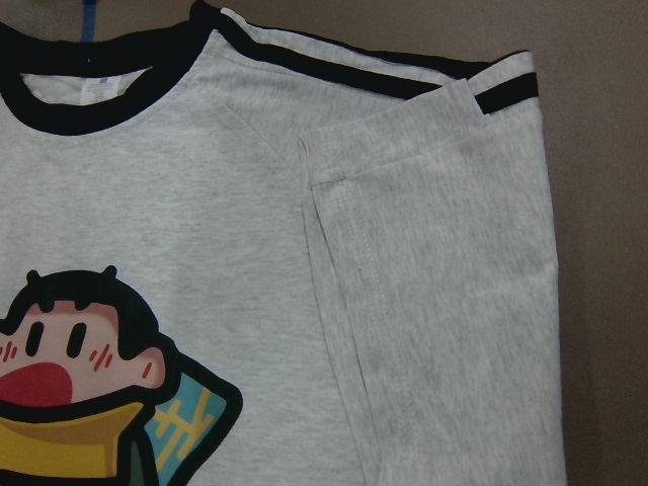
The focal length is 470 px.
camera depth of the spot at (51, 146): 306 mm
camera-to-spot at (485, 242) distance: 227 mm
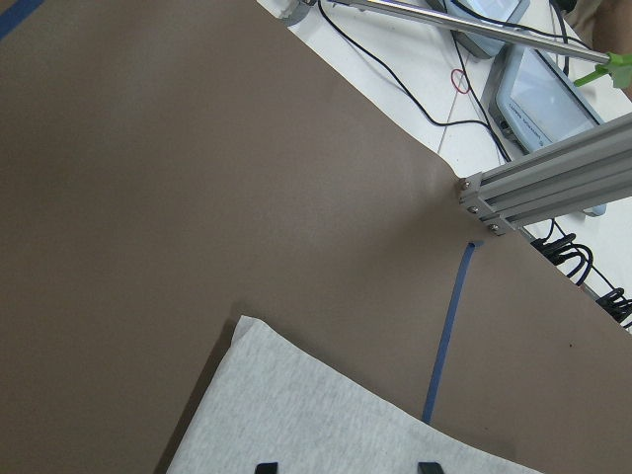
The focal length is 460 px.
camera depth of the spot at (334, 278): 361 mm
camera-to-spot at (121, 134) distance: 296 mm
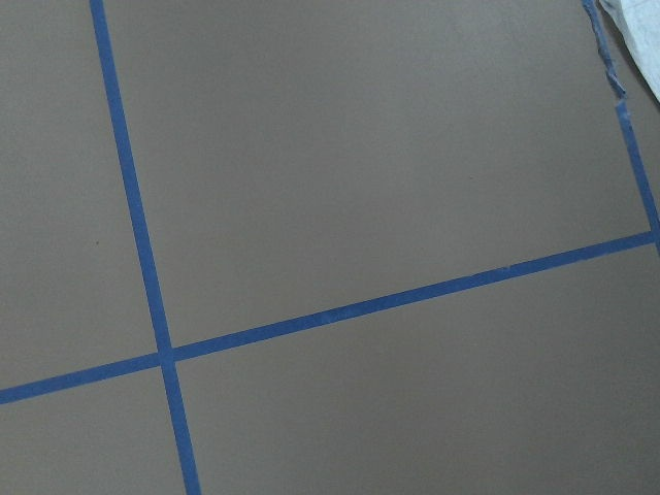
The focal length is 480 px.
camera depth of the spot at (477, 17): 403 mm
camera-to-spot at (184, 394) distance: 350 mm
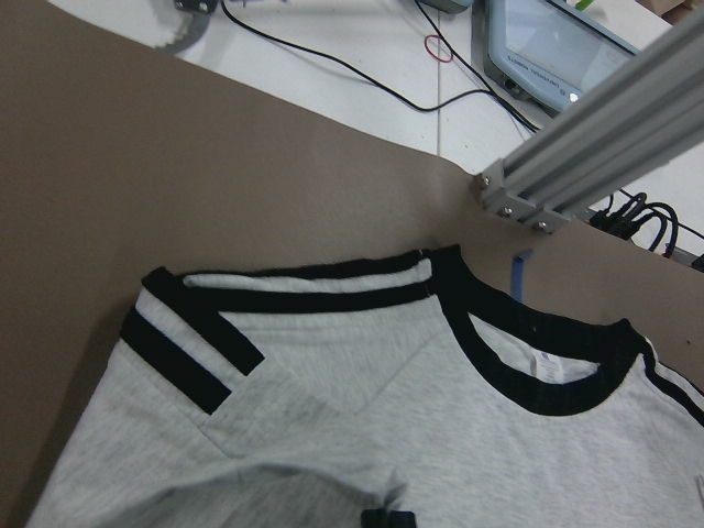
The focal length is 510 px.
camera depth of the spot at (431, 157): 360 mm
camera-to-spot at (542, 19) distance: 706 mm
